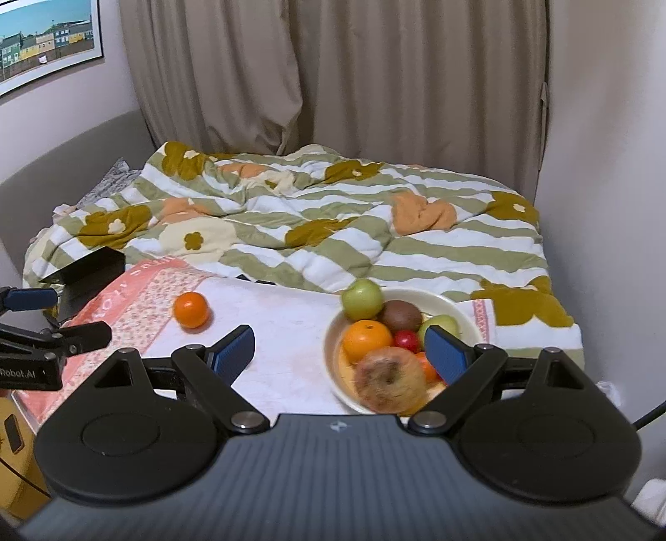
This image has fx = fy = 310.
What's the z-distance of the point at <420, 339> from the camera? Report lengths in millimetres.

346 millimetres

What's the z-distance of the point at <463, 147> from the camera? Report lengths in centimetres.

129.9 centimetres

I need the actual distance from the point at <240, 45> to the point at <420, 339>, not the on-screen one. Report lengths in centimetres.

143.1 centimetres

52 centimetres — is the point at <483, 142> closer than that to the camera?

No

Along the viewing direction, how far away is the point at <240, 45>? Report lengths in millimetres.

1141 millimetres

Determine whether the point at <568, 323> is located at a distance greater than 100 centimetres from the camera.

No

